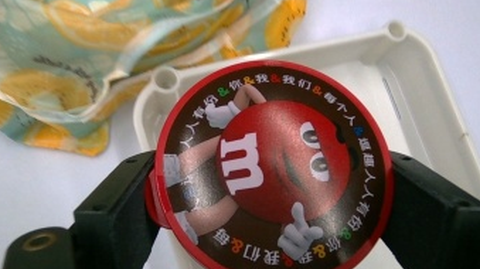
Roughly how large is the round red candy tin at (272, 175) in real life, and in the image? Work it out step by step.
Real span ≈ 6.5 cm
Opposite edges: (188, 91), (358, 261)
Span in pixels = sqrt((358 - 188)^2 + (261 - 91)^2) = 240 px
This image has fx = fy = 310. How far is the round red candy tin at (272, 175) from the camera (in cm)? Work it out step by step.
Depth = focal length * real span / span in pixels = 310 * 6.5 / 240 = 8.4 cm
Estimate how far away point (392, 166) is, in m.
0.09
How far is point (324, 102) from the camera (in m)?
0.09
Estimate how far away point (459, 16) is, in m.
0.28
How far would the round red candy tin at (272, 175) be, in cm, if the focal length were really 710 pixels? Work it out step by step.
Depth = focal length * real span / span in pixels = 710 * 6.5 / 240 = 19.2 cm
